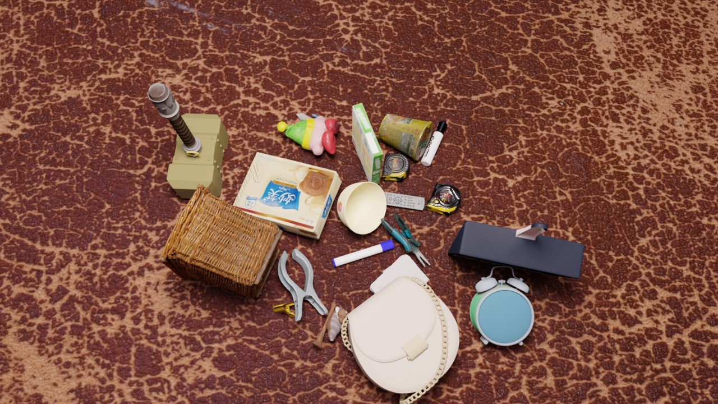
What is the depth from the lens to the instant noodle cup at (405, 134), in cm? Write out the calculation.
Edges: (380, 123), (427, 144)
Actual size parallel to the image plane ≈ 12.4 cm
Size in pixels = √((427 − 380)² + (144 − 123)²) = 51 px
Focal length ≈ 510 px
Distance from the camera = focal length × actual size / size in pixels = 510 × 12.4 / 51 = 124.0 cm
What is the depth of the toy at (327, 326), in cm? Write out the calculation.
Edges: (341, 307), (320, 349)
Actual size parallel to the image plane ≈ 10.0 cm
Size in pixels = √((341 − 320)² + (349 − 307)²) = 47 px
Distance from the camera = focal length × actual size / size in pixels = 510 × 10.0 / 47 = 108.5 cm
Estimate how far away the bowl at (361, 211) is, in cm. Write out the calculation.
Edges: (361, 182), (361, 234)
Actual size parallel to the image plane ≈ 12.0 cm
Size in pixels = 234 − 182 = 52 px
Distance from the camera = focal length × actual size / size in pixels = 510 × 12.0 / 52 = 117.7 cm
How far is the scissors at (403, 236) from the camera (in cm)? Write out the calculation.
Edges: (393, 216), (430, 264)
Actual size parallel to the image plane ≈ 13.7 cm
Size in pixels = √((430 − 393)² + (264 − 216)²) = 61 px
Distance from the camera = focal length × actual size / size in pixels = 510 × 13.7 / 61 = 114.5 cm
